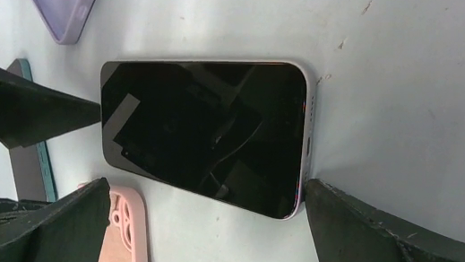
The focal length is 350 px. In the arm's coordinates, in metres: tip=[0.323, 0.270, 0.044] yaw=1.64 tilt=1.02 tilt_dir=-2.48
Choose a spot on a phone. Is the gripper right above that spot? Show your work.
Phone: pixel (211, 131)
Where the gripper would land: (242, 178)
Error right in the picture ≈ -0.019 m
Error up in the picture ≈ 0.021 m
Picture right, in the arm's axes = (cos(yaw), sin(yaw)) = (cos(1.64), sin(1.64)) = (-0.069, 0.998)
Picture up, in the arm's axes = (-sin(yaw), cos(yaw)) = (-0.998, -0.069)
Move = error right × picture right + error up × picture up = -0.019 × (-0.069, 0.998) + 0.021 × (-0.998, -0.069) = (-0.020, -0.020) m
Target = tip + move = (0.323, 0.270) + (-0.020, -0.020) = (0.303, 0.250) m
Distance to move = √((-0.020)² + (-0.020)²) = 0.028 m
Lined up (within 0.02 m)? 0.028 ≥ 0.02, so no
